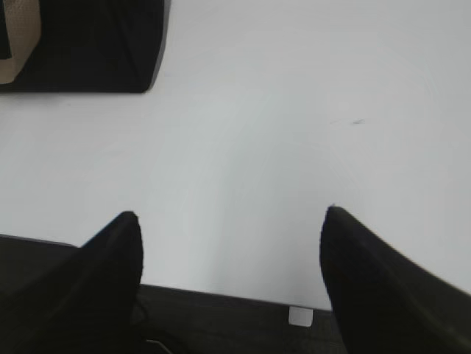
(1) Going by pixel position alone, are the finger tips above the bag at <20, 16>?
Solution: no
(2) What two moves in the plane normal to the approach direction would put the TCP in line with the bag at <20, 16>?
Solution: 0.173 metres to the left, then 0.059 metres up
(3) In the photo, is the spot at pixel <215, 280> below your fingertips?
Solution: yes
